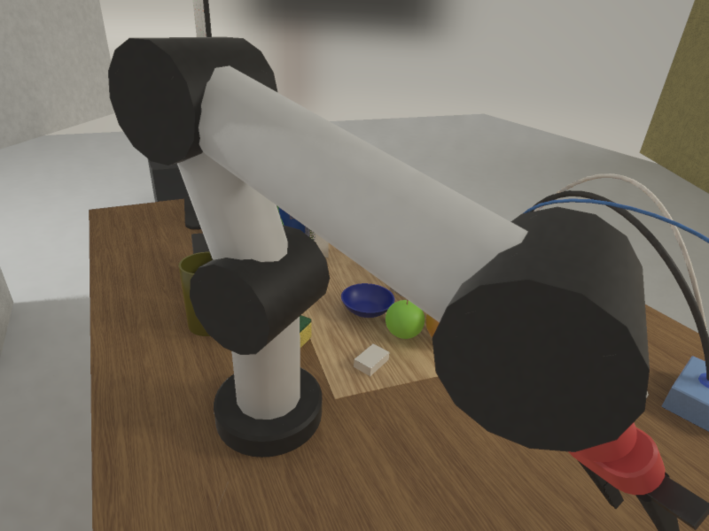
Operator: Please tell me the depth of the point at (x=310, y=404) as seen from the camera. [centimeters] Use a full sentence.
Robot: Looking through the camera, the point at (x=310, y=404) is about 56.2 centimetres away.
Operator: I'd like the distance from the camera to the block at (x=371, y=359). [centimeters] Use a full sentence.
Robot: The range from the camera to the block at (x=371, y=359) is 66.9 centimetres.
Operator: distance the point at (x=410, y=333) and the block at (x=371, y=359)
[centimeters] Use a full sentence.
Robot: distance from the point at (x=410, y=333) to the block at (x=371, y=359) is roughly 8.4 centimetres
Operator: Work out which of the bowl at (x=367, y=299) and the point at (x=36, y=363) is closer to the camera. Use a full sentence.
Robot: Depth-wise, of the bowl at (x=367, y=299) and the point at (x=36, y=363), the nearer is the bowl at (x=367, y=299).
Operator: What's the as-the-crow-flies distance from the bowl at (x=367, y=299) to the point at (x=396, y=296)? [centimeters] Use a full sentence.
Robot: The distance separating the bowl at (x=367, y=299) and the point at (x=396, y=296) is roughly 6.1 centimetres.
